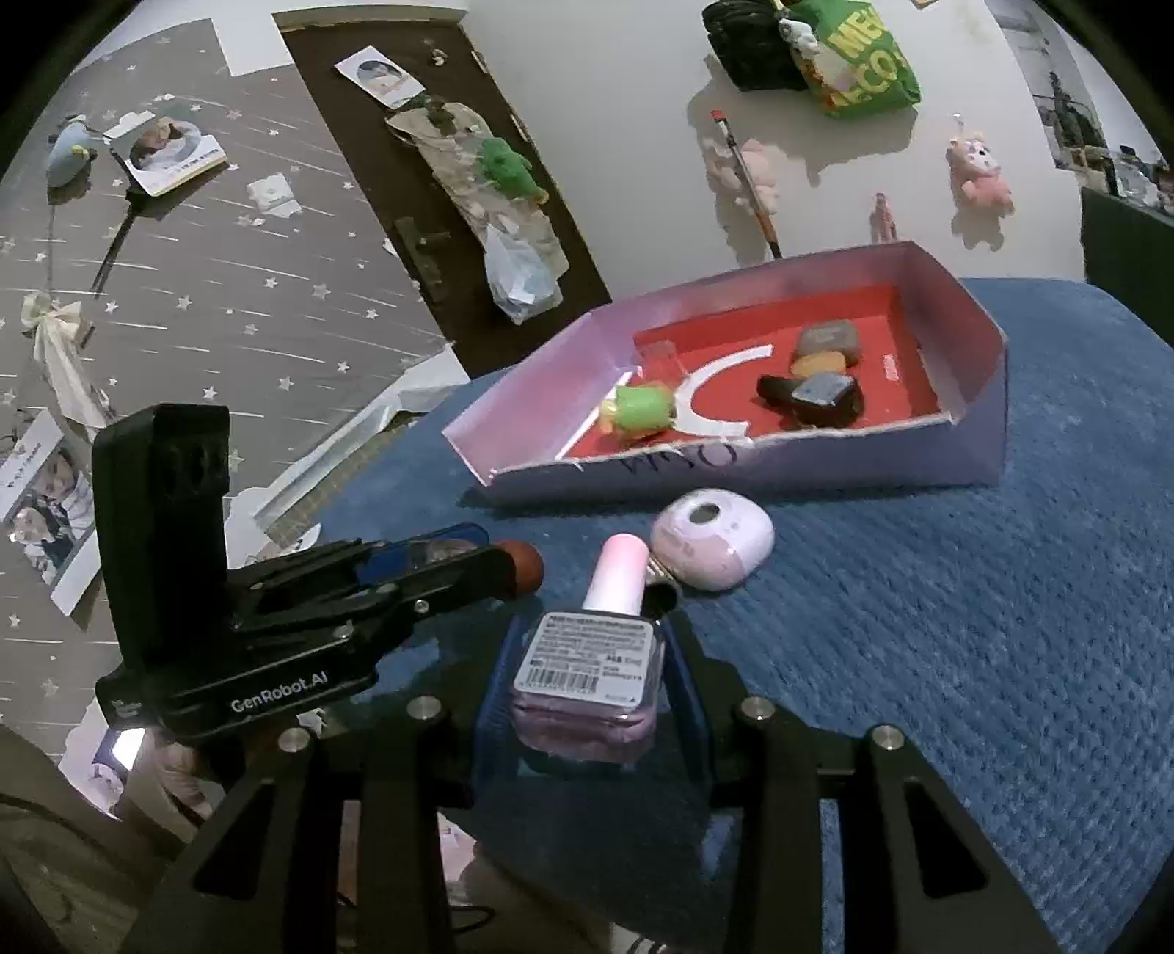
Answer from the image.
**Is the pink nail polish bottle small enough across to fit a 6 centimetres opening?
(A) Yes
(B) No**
A

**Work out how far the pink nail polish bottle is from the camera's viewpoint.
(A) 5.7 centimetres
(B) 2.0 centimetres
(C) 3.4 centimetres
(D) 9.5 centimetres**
D

